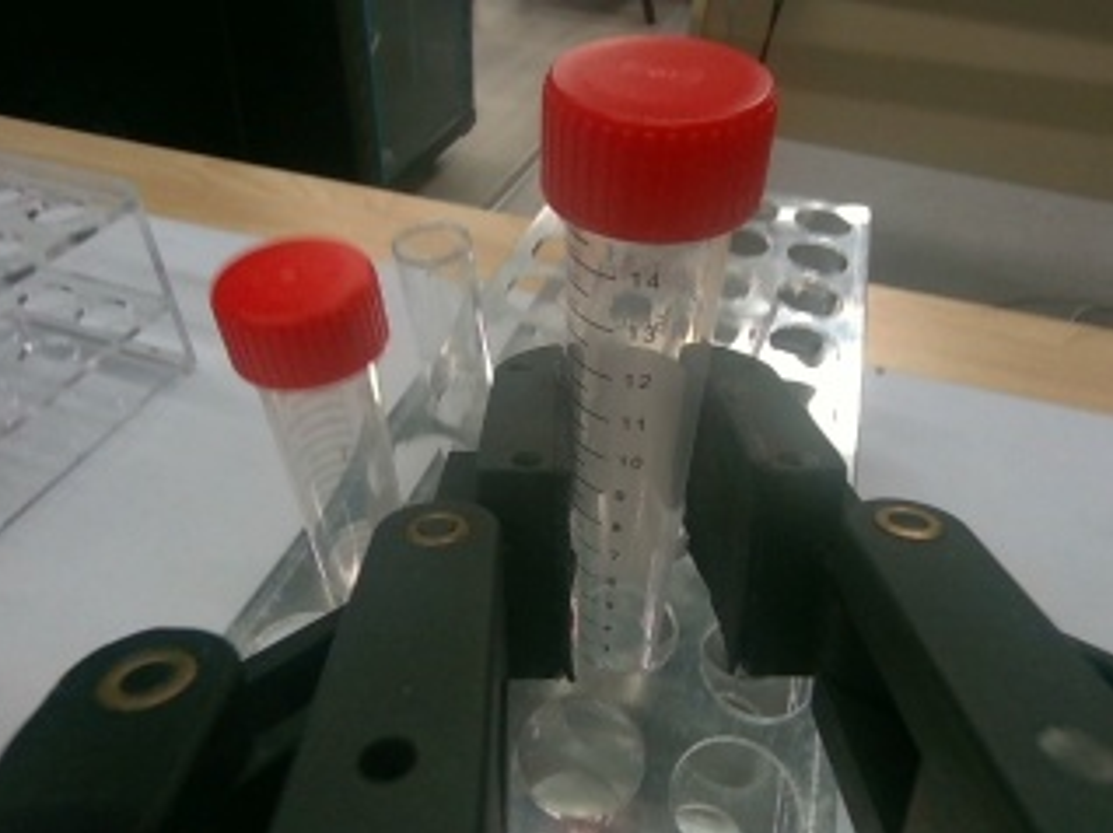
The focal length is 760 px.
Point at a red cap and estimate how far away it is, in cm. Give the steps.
Pixel: (659, 99)
Endpoints: (544, 138), (771, 138)
Apparent size = 771 - 544 = 227 px
True size ~ 1.9 cm
Distance = focal length * true size / apparent size = 760 * 1.9 / 227 = 6.4 cm
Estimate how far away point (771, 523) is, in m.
0.077
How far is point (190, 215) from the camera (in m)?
0.413
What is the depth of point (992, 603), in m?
0.061
